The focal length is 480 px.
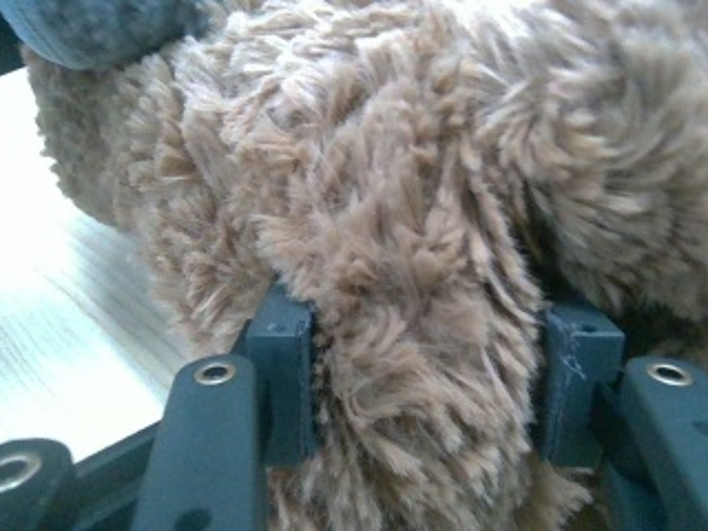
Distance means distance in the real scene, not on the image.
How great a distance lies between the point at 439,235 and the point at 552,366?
0.027 metres

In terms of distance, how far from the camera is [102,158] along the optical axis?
16.9 cm

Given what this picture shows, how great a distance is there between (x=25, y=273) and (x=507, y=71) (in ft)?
0.767

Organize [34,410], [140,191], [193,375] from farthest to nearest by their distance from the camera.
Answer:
[34,410] → [140,191] → [193,375]

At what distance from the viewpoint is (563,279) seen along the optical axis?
82mm

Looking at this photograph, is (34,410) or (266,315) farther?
(34,410)

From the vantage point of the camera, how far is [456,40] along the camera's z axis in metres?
0.080

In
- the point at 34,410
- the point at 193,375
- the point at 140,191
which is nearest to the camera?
the point at 193,375

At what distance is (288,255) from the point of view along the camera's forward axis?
0.085 m

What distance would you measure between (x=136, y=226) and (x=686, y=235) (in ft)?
0.460

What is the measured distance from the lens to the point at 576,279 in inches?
3.18

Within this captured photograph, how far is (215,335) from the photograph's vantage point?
105 mm

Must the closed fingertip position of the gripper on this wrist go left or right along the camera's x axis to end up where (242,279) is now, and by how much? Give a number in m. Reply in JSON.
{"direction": "left", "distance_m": 0.036}

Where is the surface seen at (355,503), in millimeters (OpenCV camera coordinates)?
(0, 38, 78)

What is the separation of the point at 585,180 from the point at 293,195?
48mm

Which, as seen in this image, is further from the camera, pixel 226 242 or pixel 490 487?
pixel 226 242

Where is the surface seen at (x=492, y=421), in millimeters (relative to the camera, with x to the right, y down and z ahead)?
(22, 24, 74)

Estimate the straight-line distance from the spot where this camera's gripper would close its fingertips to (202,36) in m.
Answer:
0.086

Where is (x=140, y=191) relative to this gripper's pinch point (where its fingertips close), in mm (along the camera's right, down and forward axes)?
(-71, -27, 22)

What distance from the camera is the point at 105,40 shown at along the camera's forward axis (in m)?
0.130

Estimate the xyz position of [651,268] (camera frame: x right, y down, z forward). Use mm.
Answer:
(47, 1, 74)

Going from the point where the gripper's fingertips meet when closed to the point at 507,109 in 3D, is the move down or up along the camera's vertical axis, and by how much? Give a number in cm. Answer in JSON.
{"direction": "up", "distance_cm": 3.1}

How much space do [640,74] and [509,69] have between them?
0.019m

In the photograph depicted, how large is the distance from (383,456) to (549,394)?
2.8 centimetres

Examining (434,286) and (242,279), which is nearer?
(434,286)

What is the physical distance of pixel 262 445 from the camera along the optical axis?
0.221 feet

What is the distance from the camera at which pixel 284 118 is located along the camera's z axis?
0.089 meters
